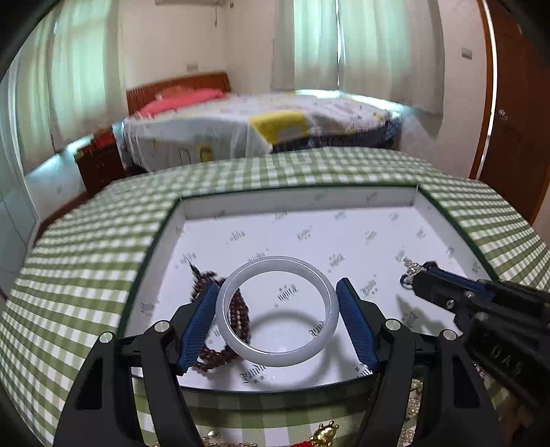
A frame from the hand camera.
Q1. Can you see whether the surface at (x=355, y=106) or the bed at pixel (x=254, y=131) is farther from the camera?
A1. The surface at (x=355, y=106)

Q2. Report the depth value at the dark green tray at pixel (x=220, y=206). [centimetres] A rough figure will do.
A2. 25 cm

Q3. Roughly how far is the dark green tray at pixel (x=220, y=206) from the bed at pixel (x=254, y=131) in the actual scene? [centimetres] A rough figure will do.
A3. 32 cm

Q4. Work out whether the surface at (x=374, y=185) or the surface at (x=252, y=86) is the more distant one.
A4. The surface at (x=252, y=86)

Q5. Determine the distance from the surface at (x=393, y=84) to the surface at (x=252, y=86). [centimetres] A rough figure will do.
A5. 166 cm

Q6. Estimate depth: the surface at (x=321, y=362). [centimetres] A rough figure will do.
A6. 12 cm

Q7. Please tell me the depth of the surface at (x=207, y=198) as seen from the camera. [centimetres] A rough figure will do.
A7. 25 cm

